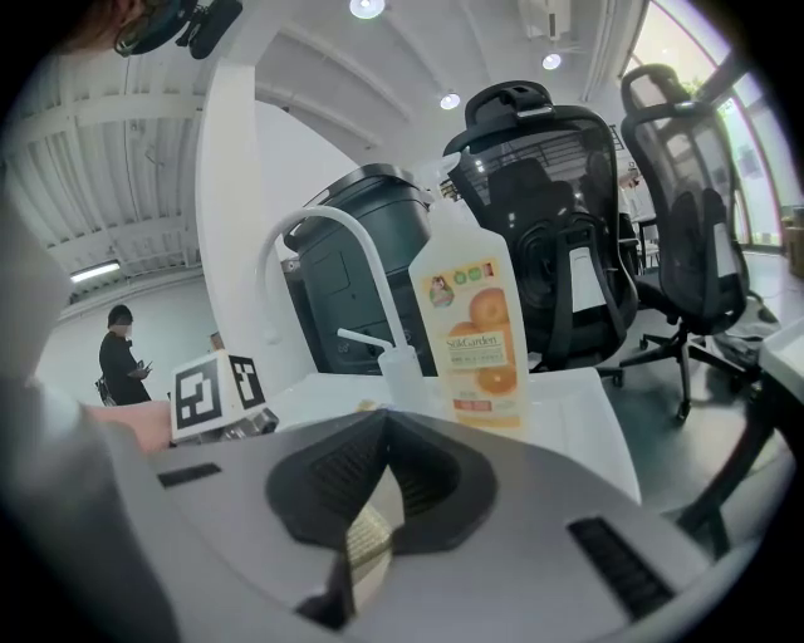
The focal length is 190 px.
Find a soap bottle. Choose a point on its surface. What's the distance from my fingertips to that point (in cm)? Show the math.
Where the fingertips would meet: pixel (381, 409), depth ≈ 10.7 cm
Soap bottle: pixel (461, 273), depth ≈ 15.8 cm
Forward = object depth - fingertip depth = 15.8 - 10.7 = 5.1 cm
Right of the fingertips ≈ 6.7 cm
Down from the fingertips ≈ -9.4 cm
Straight-line distance = √(forward² + right² + down²) = √(5.1² + 6.7² + (-9.4)²) = 12.6 cm
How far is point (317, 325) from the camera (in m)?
0.699
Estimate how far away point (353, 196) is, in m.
0.491
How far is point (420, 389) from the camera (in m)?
0.259
